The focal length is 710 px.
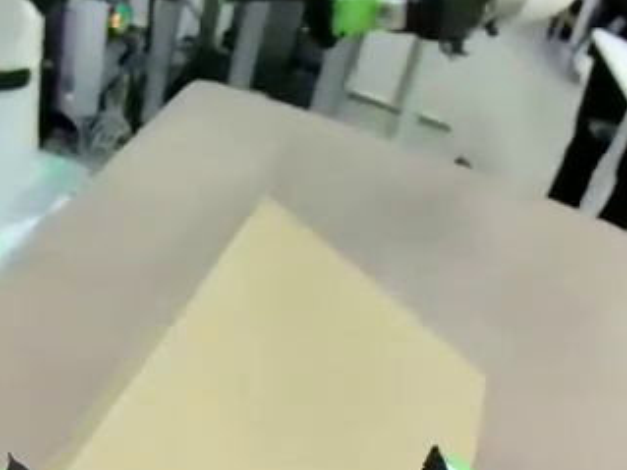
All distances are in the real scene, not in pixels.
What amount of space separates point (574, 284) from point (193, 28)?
2151 millimetres

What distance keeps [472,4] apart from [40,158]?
610 millimetres

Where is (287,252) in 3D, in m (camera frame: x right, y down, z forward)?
(-0.015, 0.010, 0.419)

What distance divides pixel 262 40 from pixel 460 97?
1641 millimetres

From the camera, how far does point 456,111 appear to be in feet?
11.51

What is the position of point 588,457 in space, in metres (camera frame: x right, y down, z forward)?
(0.223, 0.171, 0.526)

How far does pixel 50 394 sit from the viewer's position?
1.444 feet

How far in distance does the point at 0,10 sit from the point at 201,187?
25.9cm

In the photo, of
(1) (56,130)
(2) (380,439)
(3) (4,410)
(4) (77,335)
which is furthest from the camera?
(1) (56,130)

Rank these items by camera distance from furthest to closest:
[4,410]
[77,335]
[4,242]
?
[4,242], [77,335], [4,410]

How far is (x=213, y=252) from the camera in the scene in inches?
23.91

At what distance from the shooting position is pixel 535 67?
4534mm

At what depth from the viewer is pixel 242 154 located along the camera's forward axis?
29.84 inches

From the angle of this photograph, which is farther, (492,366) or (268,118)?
(268,118)

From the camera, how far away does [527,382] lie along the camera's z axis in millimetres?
578

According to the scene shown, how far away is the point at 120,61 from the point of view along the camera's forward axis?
232.5cm

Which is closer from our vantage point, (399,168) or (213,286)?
(213,286)

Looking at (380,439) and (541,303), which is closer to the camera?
(380,439)

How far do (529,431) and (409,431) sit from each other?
0.20m

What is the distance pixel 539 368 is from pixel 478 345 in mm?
59

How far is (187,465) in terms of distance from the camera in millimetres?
294

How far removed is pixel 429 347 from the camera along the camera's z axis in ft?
1.43

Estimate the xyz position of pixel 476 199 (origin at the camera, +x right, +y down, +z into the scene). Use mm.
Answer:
(189, -41, 816)
